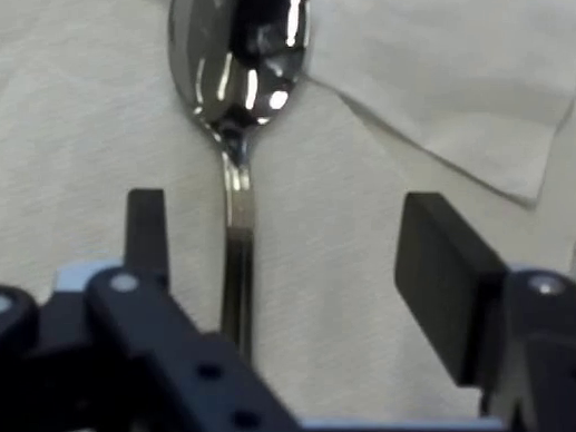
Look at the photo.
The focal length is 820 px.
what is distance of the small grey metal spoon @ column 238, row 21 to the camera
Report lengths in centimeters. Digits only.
19.2

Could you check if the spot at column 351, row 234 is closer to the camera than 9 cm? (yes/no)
no

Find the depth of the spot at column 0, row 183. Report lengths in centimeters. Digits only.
17.5

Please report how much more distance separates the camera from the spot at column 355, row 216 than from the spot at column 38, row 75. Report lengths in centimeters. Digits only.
2.9

